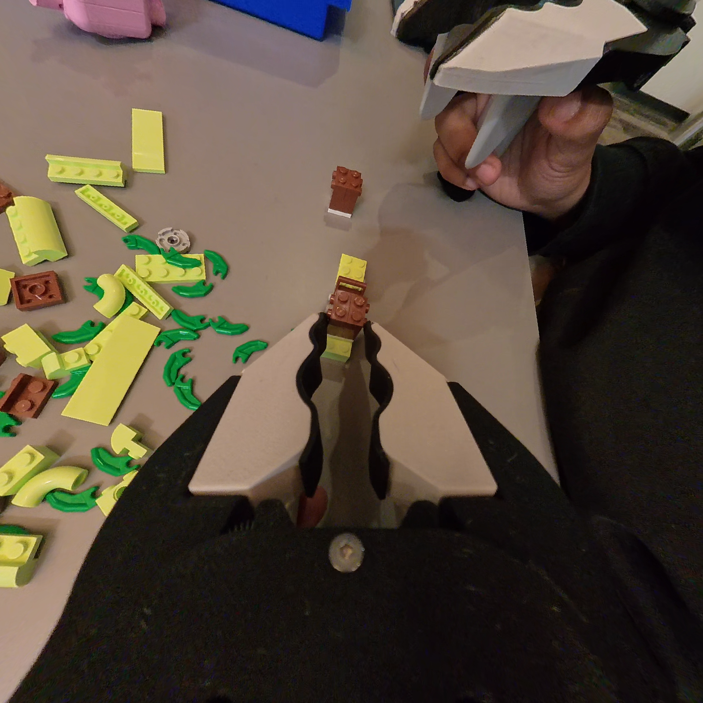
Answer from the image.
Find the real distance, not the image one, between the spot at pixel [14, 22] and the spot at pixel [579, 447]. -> 425 mm
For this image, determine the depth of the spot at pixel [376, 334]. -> 121 mm
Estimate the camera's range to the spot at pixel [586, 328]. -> 196 mm
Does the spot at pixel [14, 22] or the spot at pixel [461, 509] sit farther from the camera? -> the spot at pixel [14, 22]
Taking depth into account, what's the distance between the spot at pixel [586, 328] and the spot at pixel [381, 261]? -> 144 mm
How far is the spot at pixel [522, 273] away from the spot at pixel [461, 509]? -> 222 mm
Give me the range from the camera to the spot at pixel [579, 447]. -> 165 mm
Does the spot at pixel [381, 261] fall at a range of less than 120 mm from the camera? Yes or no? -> no
